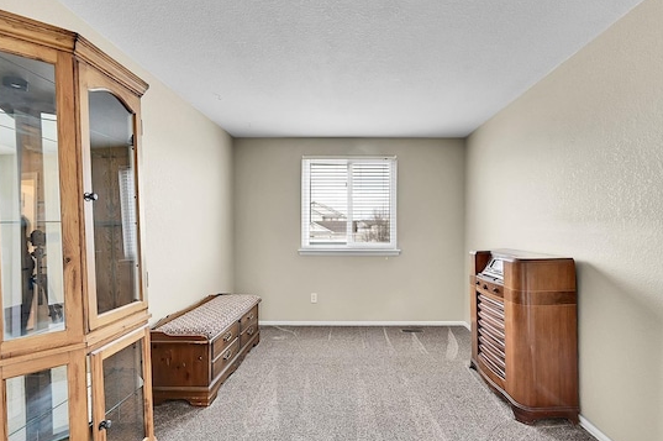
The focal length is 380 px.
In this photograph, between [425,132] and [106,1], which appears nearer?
[106,1]

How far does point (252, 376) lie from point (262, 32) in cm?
265

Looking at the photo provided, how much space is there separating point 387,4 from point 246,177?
340cm

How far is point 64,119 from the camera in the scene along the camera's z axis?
158 cm

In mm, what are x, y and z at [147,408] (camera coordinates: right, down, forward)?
(-1009, 1035, 2129)

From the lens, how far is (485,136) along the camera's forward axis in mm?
4115

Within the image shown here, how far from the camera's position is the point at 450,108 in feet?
11.8

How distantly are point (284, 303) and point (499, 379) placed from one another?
2.87 m

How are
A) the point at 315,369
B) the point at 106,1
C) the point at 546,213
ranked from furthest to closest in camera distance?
the point at 315,369
the point at 546,213
the point at 106,1

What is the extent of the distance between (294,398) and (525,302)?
1.79 m

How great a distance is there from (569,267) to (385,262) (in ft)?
8.56

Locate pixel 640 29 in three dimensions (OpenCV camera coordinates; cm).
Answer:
(160, -99, 190)

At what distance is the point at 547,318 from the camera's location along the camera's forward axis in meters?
2.42

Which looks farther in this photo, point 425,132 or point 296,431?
point 425,132

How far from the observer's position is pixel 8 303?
4.80 feet

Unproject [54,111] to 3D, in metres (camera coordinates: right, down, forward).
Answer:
(-1.10, -0.43, 1.58)

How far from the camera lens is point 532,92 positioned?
10.0 ft

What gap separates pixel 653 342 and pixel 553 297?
2.10ft

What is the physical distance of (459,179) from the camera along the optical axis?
4839 mm

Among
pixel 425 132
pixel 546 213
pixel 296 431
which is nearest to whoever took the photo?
pixel 296 431

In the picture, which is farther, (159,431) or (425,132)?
(425,132)

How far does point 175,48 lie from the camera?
8.18 ft

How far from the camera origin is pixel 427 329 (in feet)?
15.3
